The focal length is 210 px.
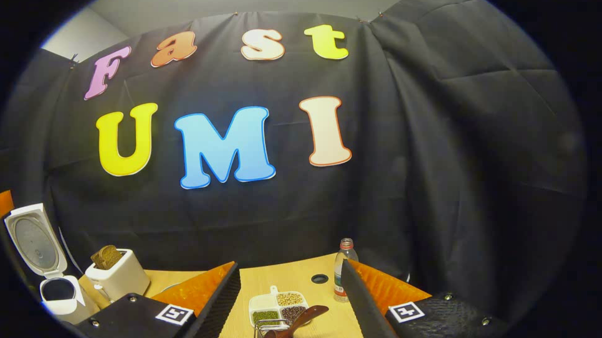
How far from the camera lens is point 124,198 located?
513 mm

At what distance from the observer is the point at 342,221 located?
72.0cm

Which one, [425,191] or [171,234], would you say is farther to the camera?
[425,191]

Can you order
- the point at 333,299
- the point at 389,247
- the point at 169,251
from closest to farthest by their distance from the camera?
the point at 333,299, the point at 169,251, the point at 389,247

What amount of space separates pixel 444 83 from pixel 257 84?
0.741m

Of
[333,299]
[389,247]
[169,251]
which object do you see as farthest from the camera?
[389,247]

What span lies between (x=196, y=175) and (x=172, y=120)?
9.68 inches

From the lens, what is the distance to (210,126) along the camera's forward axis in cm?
61.9

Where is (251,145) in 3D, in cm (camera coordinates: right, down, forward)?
(-16.5, -8.9, 65.1)

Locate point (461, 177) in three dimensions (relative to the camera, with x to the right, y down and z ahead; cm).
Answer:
(59.5, 2.2, 56.2)

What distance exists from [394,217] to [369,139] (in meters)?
0.360

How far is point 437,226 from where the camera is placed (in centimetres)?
57.1

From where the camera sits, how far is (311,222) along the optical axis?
689 millimetres

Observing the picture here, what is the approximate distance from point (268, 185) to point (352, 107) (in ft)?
1.557

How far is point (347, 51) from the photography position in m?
0.789

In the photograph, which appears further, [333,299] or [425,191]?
[425,191]

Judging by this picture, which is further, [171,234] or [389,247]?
[389,247]

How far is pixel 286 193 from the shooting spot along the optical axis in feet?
2.207

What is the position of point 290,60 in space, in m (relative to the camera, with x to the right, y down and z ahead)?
(-0.037, -0.510, 0.715)

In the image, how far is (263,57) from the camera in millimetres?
690

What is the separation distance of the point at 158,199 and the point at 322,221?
59.7 cm

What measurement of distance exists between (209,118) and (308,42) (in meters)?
0.595

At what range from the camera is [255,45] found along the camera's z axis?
0.685 metres
